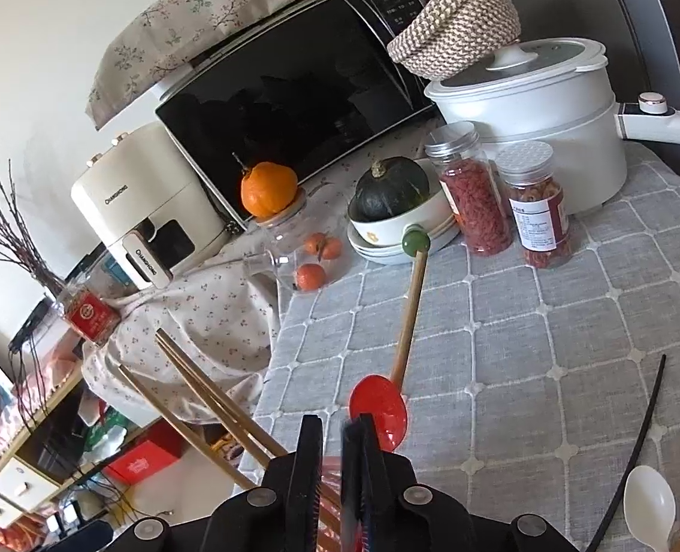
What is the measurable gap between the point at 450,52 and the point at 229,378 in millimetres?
653

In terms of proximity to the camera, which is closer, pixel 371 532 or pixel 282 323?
pixel 371 532

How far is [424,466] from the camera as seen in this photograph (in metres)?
0.25

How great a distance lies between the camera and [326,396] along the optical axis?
0.37 m

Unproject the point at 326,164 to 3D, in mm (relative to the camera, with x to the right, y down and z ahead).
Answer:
(-21, -177, 569)

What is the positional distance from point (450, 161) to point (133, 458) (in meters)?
1.09

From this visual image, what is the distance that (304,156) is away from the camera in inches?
21.93

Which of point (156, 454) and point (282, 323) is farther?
point (156, 454)

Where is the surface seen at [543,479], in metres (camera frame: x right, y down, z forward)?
(0.141, 0.133, 0.195)

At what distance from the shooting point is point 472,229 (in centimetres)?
38.8

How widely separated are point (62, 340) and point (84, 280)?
0.26 m

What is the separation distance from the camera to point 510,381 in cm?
27.1

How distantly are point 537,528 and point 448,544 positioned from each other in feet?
0.07

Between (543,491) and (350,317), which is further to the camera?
(350,317)

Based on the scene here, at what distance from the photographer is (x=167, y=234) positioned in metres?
0.61

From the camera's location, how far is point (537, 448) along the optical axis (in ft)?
0.71

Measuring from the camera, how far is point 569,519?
0.16m

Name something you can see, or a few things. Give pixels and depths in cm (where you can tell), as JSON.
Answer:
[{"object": "white plastic spoon", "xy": [650, 503]}, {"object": "white electric pot", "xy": [534, 96], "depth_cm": 28.5}, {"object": "dark green squash", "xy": [390, 189], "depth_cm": 44.1}]
